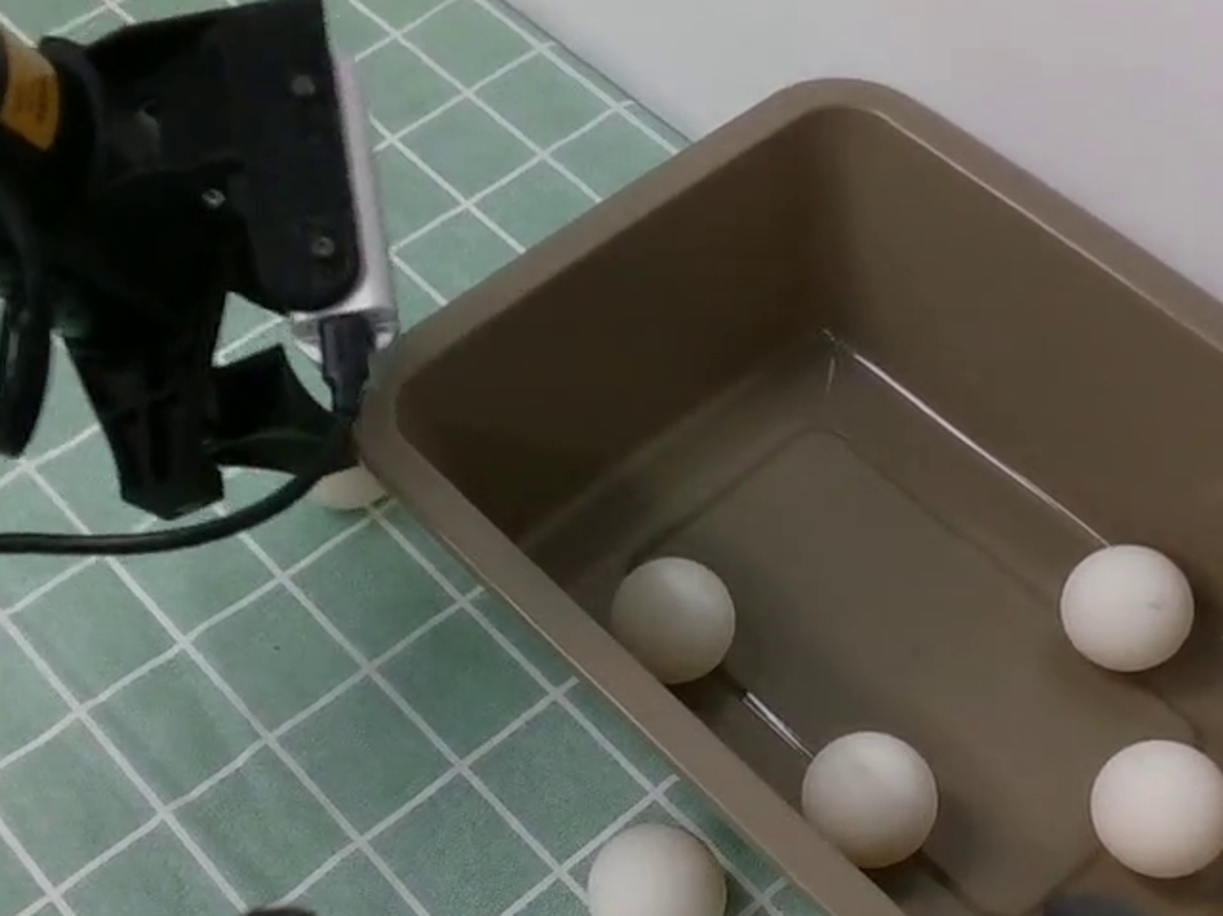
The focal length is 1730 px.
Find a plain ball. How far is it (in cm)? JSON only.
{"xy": [1164, 806], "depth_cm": 49.7}
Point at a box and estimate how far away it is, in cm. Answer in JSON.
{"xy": [842, 376], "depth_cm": 62.7}
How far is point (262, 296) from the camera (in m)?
0.442
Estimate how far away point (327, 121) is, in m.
0.425
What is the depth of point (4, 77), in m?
0.380
